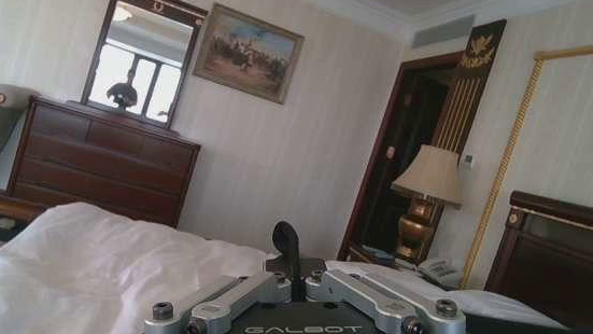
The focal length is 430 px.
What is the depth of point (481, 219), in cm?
247.7
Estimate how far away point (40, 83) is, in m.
3.19
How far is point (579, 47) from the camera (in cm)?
218.1
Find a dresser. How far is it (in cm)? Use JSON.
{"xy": [80, 152], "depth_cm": 287.2}
